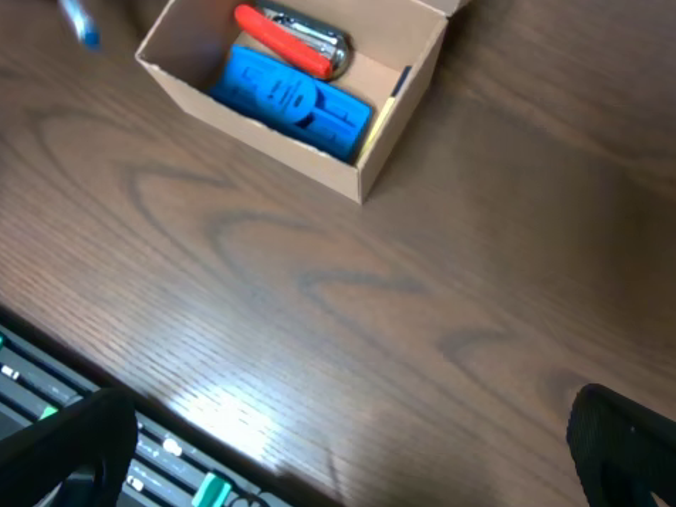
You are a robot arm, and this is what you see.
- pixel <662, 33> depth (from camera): 42.4cm
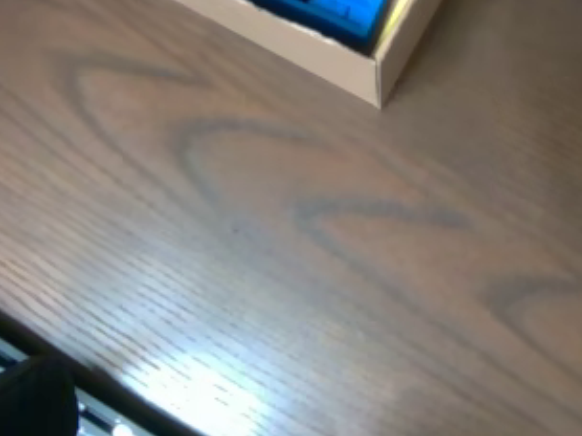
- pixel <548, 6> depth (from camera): 39.7cm
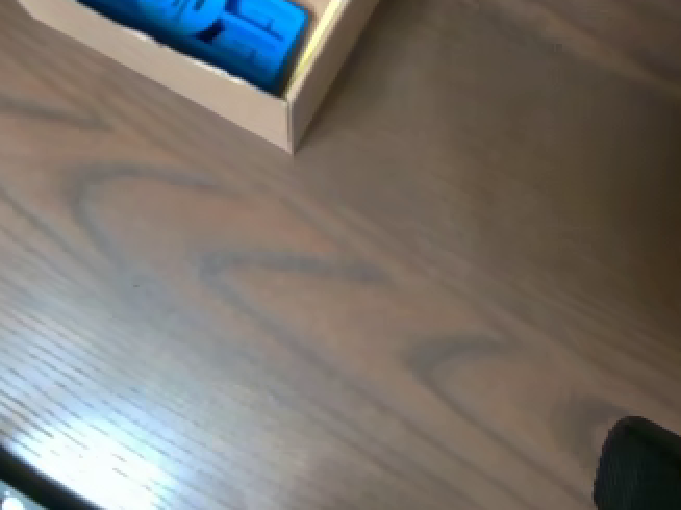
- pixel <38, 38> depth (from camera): 41.2cm
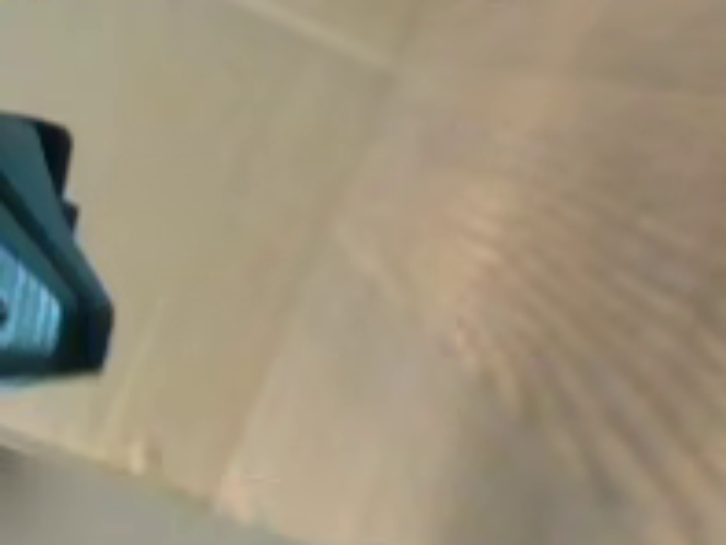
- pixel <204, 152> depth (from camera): 95.0cm
